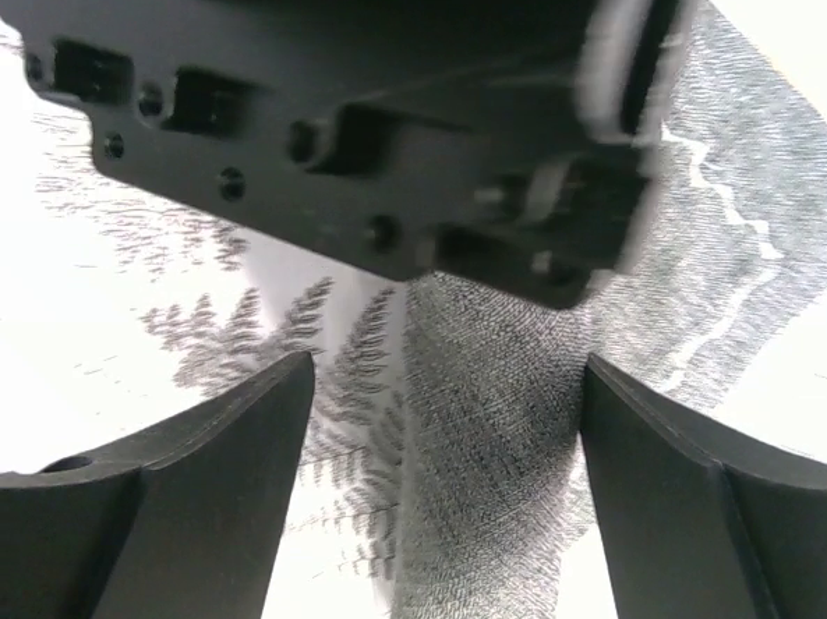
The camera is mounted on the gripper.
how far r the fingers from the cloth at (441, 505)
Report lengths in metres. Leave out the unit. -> 0.037
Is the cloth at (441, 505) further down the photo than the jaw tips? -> yes
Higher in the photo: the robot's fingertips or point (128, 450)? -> the robot's fingertips
